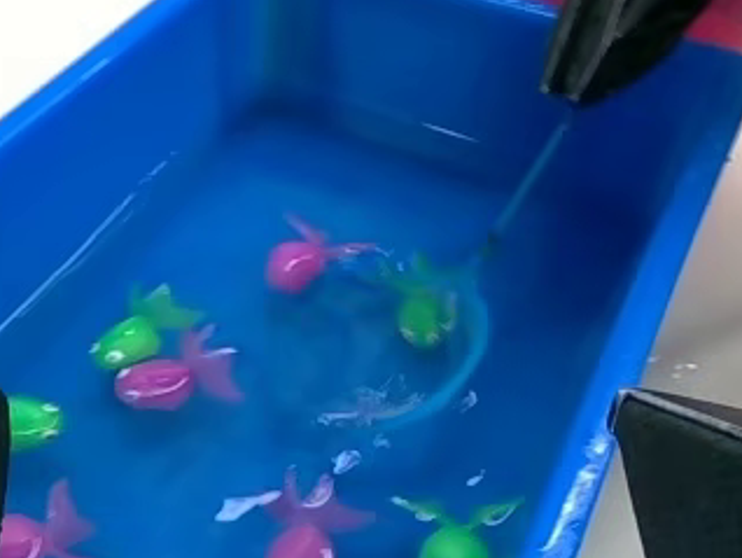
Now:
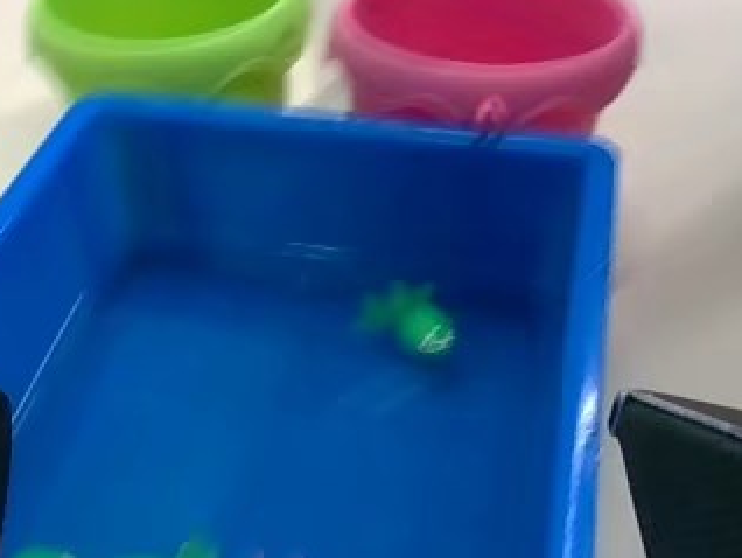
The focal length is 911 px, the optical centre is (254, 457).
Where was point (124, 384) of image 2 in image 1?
[227, 222]
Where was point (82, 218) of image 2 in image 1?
[220, 53]
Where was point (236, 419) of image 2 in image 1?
[326, 273]
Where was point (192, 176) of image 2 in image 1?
[335, 32]
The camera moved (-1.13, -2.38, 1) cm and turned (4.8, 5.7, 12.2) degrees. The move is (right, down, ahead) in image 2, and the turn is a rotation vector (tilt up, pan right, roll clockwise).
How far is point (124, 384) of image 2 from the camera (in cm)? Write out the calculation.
Same point in image 1: (227, 222)
Lens distortion: small
Without the rotation = (227, 222) rotated by (-4.8, -5.7, -12.2) degrees = (97, 320)
Disparity in y = 320 - 384 = -64 px
Pixels from centre = 320 - 457 = -137 px
Depth = (focal length · move down - pixels from centre · move ahead) / disparity = (911 · (-2.38) - (-137) · 1) / (-64) = (-2168.18 - (-137)) / (-64) = -2031.18 / (-64) = 31.7 cm
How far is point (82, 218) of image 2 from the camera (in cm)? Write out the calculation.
Same point in image 1: (220, 53)
Lens distortion: small
Without the rotation = (220, 53) rotated by (-4.8, -5.7, -12.2) degrees = (56, 161)
Disparity in y = 161 - 218 = -57 px
Pixels from centre = 161 - 457 = -296 px
Depth = (focal length · move down - pixels from centre · move ahead) / disparity = (911 · (-2.38) - (-296) · 1) / (-57) = (-2168.18 - (-296)) / (-57) = -1872.18 / (-57) = 32.8 cm
